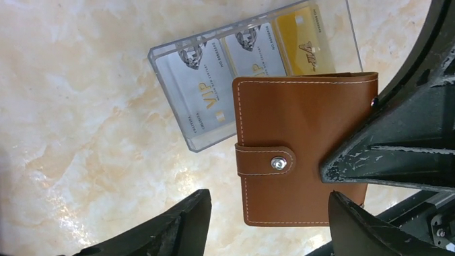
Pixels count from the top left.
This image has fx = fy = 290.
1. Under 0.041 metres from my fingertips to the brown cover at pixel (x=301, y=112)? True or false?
False.
